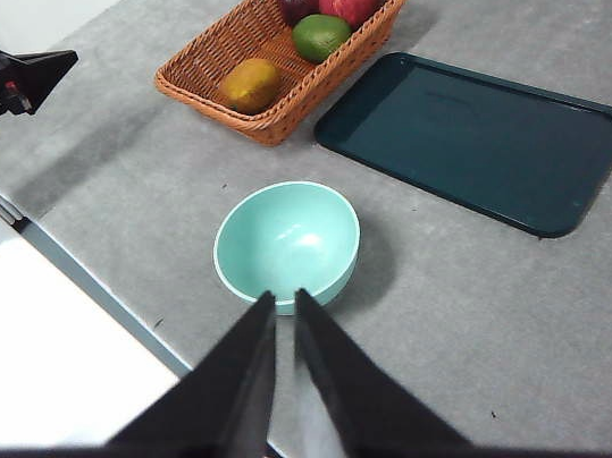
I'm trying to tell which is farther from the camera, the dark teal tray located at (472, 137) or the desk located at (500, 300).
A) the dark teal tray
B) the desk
A) the dark teal tray
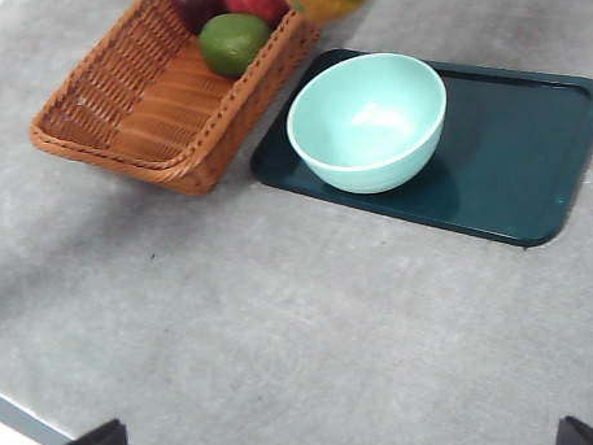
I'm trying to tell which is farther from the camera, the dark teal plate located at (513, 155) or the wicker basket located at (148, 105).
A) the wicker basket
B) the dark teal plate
A) the wicker basket
